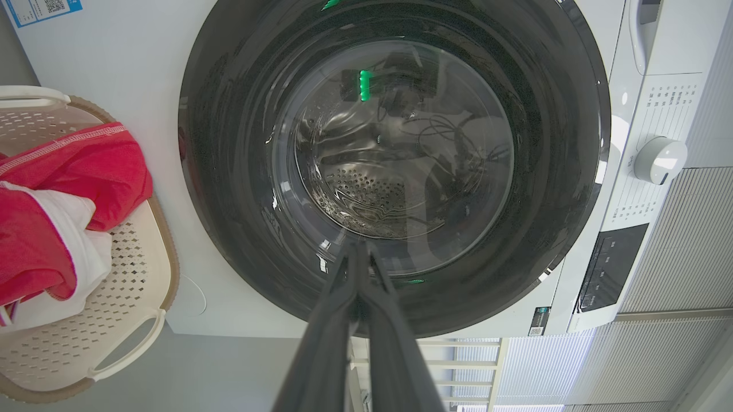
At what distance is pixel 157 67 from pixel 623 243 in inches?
23.60

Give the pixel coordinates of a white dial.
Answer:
[658,160]

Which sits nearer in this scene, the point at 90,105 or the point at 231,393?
the point at 90,105

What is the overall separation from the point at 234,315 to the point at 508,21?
531mm

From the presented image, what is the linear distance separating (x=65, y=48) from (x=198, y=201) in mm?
219

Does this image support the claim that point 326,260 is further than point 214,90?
Yes

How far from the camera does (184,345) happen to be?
0.553 meters

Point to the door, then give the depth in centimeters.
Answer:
(229, 172), 30.6 centimeters

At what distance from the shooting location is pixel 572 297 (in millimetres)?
397

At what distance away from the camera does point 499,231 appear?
12.99 inches

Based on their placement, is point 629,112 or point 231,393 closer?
point 629,112

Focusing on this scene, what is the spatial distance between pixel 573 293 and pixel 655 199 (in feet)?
0.531

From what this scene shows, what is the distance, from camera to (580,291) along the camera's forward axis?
391 mm

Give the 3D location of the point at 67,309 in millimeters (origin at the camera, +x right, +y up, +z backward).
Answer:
(-344, -129, -304)

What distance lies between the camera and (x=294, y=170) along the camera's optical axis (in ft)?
1.155

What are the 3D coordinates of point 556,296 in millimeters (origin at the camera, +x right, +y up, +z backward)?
(278, -143, -395)

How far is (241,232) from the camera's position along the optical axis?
0.336 metres

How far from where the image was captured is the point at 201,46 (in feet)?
0.823

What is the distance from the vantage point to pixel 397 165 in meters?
0.341
